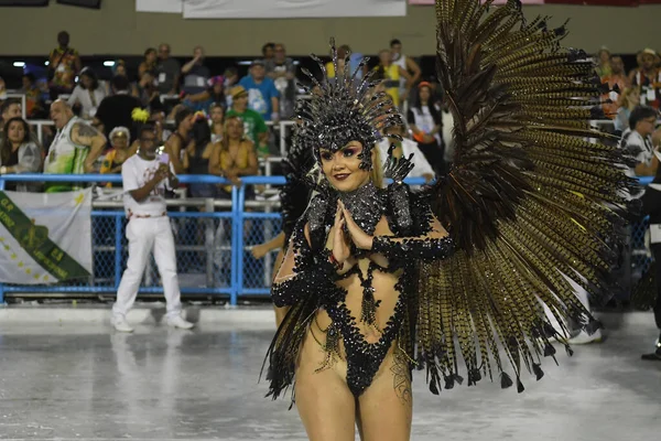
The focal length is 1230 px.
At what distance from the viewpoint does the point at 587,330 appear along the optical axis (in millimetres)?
5176

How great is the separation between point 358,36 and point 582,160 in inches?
546

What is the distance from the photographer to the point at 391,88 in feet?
50.3

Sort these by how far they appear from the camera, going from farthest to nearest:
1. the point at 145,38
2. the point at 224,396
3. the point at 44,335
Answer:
the point at 145,38, the point at 44,335, the point at 224,396

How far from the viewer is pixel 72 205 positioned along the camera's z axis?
12.5 meters

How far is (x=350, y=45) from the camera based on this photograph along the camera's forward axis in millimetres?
18719

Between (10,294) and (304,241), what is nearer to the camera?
(304,241)

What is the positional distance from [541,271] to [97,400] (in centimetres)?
439

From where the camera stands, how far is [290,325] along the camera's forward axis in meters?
5.03

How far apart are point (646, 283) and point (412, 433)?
346cm

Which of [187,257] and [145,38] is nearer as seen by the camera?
[187,257]

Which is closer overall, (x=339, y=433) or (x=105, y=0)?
(x=339, y=433)

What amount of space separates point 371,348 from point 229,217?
7727mm

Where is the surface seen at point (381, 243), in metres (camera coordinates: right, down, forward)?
(0.20, 0.09, 4.72)

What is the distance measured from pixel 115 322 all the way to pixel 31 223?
1470 mm

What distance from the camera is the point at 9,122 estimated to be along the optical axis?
1302 cm

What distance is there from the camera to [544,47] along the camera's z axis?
5062 mm

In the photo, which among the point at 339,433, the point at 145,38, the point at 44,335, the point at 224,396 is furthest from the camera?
the point at 145,38

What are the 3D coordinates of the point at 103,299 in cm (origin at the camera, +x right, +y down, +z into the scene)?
(-242, 84, 1303)

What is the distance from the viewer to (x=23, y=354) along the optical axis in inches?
417

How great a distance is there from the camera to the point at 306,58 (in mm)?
19141

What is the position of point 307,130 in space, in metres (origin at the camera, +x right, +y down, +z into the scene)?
(-0.09, -0.36, 4.86)

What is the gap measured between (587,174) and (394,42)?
444 inches
